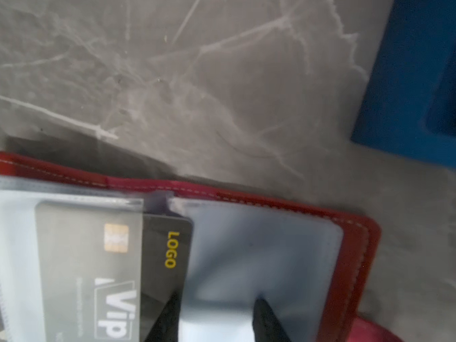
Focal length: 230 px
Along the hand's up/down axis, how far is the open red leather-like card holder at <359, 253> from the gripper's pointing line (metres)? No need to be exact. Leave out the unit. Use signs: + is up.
0.03
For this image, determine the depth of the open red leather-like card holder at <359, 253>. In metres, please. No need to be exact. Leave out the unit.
0.08
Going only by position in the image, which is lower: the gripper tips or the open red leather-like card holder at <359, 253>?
the gripper tips
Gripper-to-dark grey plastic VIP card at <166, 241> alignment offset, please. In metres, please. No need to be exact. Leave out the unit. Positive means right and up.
-0.02, 0.03
